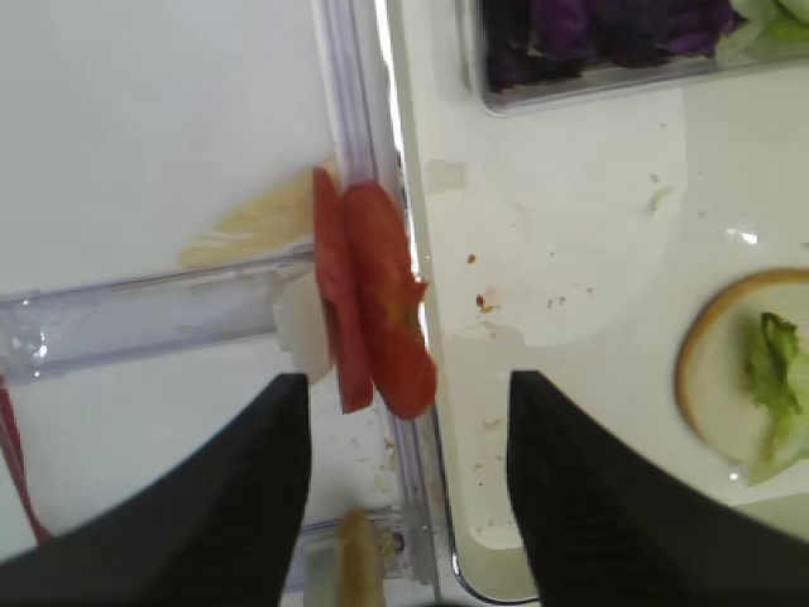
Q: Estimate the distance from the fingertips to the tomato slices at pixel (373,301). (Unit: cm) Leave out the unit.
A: 10.4
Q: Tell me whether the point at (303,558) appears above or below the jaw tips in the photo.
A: below
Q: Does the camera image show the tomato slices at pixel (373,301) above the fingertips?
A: yes
